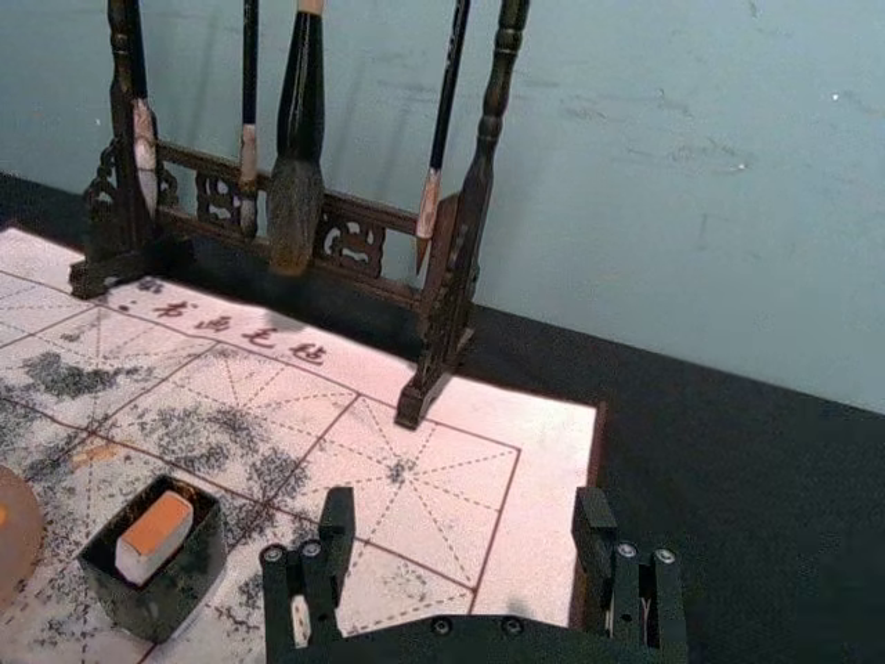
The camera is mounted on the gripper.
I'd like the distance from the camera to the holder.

17.6 centimeters

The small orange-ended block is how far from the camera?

16.6 centimeters

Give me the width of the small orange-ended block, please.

1.7 centimeters

